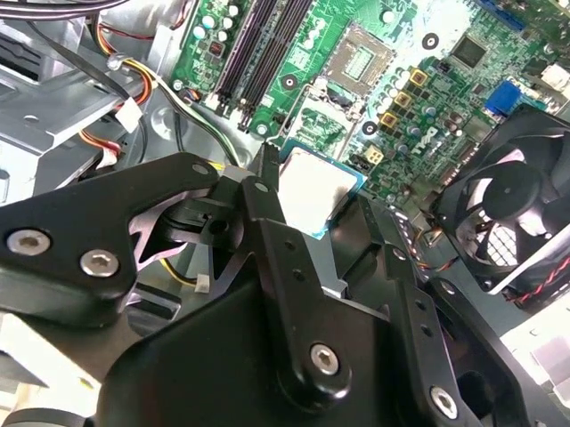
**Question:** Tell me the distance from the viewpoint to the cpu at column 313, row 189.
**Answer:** 15.3 centimeters

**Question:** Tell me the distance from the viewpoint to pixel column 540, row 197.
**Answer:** 19.1 centimeters

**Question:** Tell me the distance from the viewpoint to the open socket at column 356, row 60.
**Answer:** 25.8 centimeters

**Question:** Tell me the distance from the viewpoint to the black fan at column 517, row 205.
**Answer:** 19.9 centimeters

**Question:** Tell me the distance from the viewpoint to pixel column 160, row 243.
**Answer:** 10.5 centimeters

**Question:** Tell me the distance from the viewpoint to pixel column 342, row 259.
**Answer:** 14.1 centimeters

